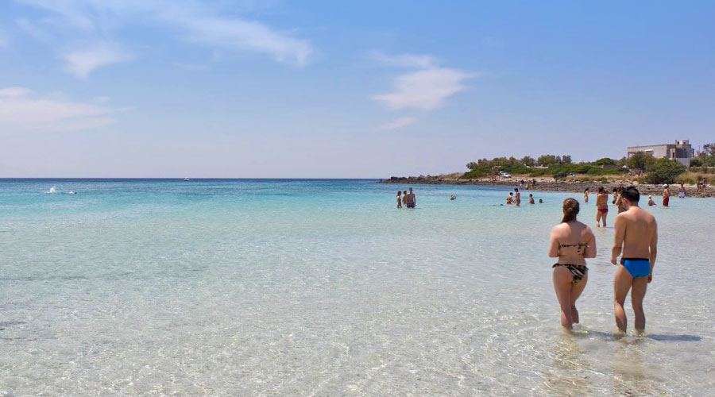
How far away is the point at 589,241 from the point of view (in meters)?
5.99

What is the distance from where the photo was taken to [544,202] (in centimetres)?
4172

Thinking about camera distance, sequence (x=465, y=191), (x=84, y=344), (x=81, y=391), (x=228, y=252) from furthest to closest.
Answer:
(x=465, y=191) > (x=228, y=252) > (x=84, y=344) > (x=81, y=391)

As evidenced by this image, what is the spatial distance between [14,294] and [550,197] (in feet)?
168

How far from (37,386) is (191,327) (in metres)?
2.01

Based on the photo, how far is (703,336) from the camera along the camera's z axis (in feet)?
20.2

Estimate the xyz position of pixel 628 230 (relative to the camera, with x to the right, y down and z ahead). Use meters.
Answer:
(3.10, 0.37, 6.03)

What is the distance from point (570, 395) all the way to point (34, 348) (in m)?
5.46

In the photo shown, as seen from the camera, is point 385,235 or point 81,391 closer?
point 81,391

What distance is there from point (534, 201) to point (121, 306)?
3880cm

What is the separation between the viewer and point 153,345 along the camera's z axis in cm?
584

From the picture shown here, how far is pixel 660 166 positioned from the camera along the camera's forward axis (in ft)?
248

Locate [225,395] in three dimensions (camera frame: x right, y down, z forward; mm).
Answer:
(-1161, 1726, 4613)

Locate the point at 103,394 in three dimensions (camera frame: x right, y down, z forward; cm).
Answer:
(-222, 171, 460)

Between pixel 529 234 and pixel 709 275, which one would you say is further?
pixel 529 234

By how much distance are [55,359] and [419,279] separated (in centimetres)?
608

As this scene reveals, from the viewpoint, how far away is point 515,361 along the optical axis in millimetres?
5402

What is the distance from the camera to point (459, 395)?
15.1ft

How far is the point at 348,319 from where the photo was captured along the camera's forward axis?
275 inches

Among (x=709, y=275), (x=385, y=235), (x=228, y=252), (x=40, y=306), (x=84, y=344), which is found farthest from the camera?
(x=385, y=235)

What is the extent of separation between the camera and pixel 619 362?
529cm

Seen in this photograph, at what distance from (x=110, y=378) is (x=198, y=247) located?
9.41 meters

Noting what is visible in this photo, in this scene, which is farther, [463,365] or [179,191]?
[179,191]
